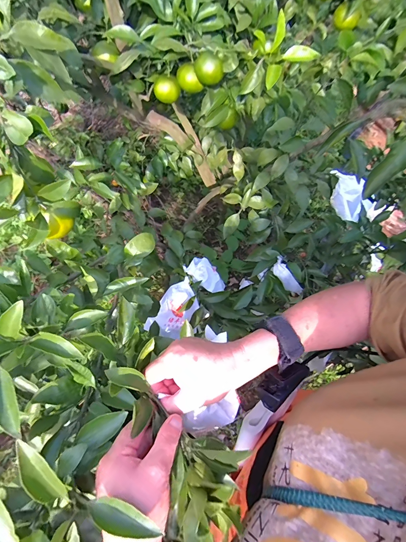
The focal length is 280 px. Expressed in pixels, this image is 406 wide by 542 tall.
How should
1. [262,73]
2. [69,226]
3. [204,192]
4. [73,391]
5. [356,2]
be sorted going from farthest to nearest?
[204,192] > [356,2] > [262,73] > [69,226] > [73,391]

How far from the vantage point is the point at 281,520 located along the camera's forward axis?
9.27 inches

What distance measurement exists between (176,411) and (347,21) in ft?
3.150

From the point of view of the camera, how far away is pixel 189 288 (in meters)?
0.779

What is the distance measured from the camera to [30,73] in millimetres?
377

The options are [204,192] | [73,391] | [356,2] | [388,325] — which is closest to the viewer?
[388,325]

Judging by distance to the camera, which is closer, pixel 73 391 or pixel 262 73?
pixel 73 391

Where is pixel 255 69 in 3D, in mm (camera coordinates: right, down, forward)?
(102, -393, 551)

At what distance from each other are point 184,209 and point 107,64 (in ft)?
3.466

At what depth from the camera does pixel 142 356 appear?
0.311m

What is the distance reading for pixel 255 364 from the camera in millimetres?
306

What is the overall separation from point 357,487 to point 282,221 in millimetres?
609

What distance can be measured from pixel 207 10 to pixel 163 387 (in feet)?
2.316

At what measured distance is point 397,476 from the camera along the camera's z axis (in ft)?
0.659

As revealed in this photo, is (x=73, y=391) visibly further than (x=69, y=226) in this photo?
No

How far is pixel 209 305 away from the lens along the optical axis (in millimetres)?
727

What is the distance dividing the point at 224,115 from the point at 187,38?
0.562 feet

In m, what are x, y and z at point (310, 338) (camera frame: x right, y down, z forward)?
(0.126, 0.080, 0.326)

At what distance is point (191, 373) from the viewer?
295 mm

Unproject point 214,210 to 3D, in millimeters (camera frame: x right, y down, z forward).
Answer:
(65, -338, 1583)

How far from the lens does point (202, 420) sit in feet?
1.071

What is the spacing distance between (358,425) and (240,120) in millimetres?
712

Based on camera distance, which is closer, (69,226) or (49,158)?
(69,226)
